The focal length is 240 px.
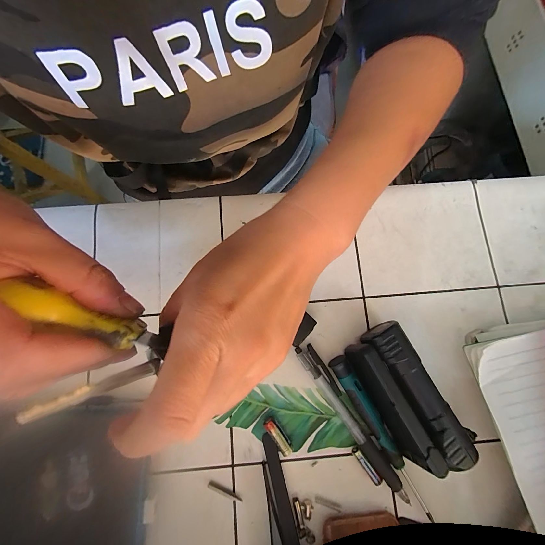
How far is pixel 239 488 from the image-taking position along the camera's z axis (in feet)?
0.60

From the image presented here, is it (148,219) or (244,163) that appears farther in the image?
(244,163)

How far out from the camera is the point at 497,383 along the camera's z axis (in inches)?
7.08

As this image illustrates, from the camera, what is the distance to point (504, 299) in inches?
8.54

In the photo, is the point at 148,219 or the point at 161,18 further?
the point at 148,219

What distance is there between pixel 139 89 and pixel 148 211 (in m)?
0.10

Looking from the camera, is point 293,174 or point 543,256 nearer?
point 543,256

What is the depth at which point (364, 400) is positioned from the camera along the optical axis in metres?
0.18

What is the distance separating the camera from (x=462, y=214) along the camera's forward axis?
0.23 m

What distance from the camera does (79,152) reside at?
221 millimetres

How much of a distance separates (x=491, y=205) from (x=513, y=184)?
3.0cm

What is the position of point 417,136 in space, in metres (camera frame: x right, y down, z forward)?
(0.096, -0.091, 0.161)

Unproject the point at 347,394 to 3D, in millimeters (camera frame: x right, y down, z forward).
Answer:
(59, 97, 192)

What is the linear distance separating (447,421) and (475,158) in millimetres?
998

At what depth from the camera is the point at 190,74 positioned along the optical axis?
0.16 meters

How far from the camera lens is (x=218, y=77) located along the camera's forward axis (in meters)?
0.17

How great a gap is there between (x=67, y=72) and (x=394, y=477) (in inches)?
13.31

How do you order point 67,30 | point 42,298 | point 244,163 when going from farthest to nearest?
point 244,163 > point 67,30 > point 42,298

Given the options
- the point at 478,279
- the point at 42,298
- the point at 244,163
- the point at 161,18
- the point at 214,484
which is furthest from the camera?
the point at 244,163

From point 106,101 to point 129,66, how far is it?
1.04 inches

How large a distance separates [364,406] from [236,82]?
255 mm

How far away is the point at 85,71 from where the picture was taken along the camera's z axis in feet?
0.45

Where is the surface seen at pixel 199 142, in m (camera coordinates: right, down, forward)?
(-0.060, -0.107, 0.200)
